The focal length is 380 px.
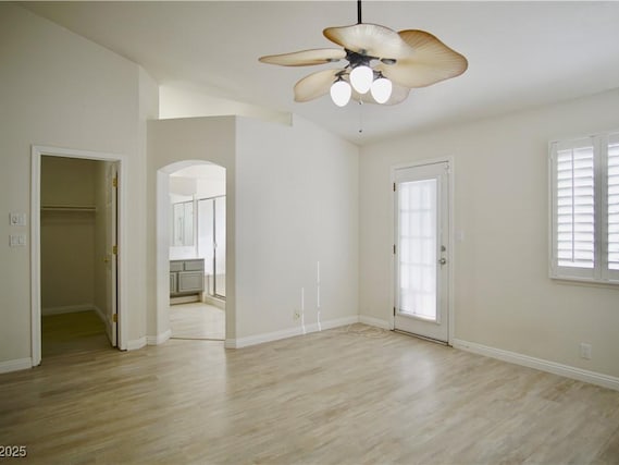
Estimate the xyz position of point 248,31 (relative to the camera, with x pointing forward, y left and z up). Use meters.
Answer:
(3.34, 0.54, 1.78)

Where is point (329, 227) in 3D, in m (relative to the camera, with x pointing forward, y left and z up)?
(5.41, -0.28, 0.08)

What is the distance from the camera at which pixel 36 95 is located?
3.81 meters

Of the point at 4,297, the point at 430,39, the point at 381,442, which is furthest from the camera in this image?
the point at 4,297

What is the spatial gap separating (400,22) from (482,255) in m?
2.60

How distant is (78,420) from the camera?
2.75 meters

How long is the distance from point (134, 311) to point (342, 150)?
3492 millimetres

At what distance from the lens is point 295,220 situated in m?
5.01

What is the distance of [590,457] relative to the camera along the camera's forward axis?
91.1 inches

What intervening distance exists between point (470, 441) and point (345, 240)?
135 inches

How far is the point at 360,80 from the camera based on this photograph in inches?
77.6

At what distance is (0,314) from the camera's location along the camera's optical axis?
3.66 metres

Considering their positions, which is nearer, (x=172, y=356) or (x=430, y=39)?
(x=430, y=39)

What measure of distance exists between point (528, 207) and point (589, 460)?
2312mm

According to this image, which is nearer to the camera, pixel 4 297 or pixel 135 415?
pixel 135 415

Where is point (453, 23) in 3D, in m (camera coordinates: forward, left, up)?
(2.80, -1.07, 1.56)

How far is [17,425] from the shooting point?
8.84 ft

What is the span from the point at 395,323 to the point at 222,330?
7.82 ft

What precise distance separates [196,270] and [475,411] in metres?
5.41

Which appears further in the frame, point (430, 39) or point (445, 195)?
point (445, 195)

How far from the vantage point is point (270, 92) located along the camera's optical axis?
4454 mm

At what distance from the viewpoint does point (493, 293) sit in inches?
162

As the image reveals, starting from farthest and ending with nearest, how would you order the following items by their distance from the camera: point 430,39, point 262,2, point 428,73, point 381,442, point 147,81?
1. point 147,81
2. point 262,2
3. point 381,442
4. point 428,73
5. point 430,39
